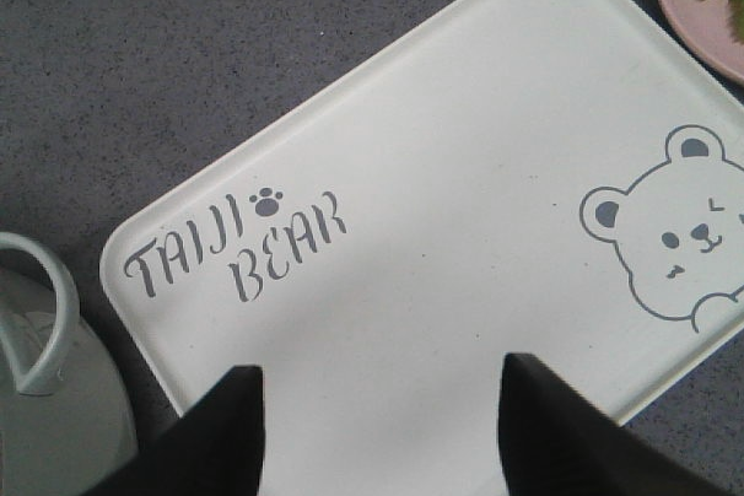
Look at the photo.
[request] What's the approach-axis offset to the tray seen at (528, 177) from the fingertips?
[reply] Approximately 26.6 cm
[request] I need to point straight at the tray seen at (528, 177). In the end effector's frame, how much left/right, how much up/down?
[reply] 9.8 cm right, 2.7 cm down
